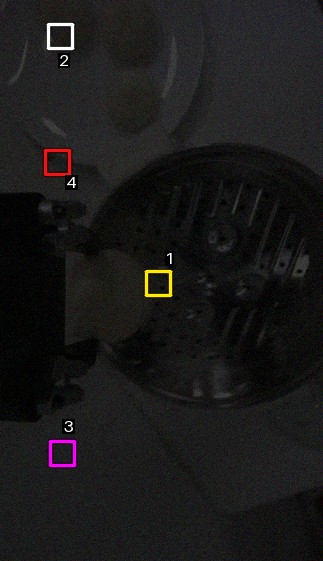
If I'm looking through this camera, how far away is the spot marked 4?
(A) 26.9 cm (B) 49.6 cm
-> (B) 49.6 cm
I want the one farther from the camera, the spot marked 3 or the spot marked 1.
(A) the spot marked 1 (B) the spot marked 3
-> (B) the spot marked 3
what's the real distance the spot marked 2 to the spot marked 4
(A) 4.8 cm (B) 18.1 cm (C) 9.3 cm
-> (B) 18.1 cm
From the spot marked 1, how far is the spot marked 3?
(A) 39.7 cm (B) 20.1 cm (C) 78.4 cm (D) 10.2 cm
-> (A) 39.7 cm
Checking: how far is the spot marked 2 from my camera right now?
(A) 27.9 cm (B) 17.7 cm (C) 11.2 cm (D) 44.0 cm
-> (D) 44.0 cm
